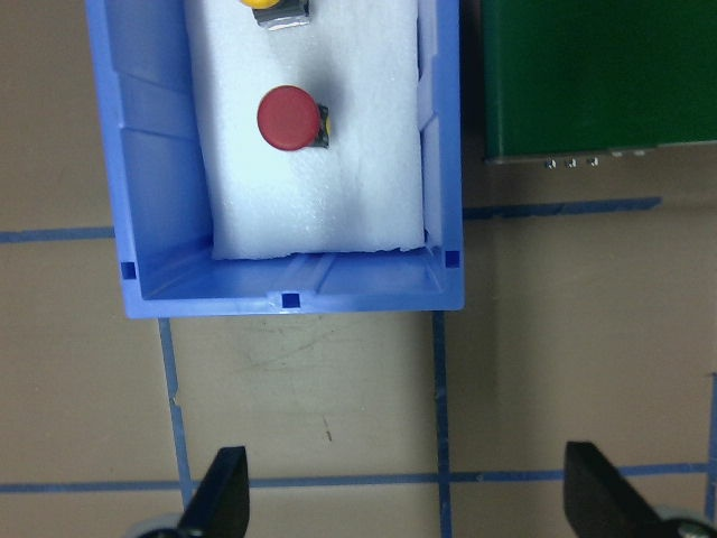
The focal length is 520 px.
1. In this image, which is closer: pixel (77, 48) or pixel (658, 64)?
Pixel (658, 64) is the nearer one.
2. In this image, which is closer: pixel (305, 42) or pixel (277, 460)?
Pixel (305, 42) is the nearer one.
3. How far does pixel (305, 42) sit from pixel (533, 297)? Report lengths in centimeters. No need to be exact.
Just about 27 cm.
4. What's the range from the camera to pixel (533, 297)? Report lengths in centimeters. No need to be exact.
Somewhere near 44 cm.
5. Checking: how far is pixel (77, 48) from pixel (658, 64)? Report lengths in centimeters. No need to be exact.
Looks like 43 cm.
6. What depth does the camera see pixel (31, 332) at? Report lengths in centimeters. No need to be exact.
It's about 46 cm away.
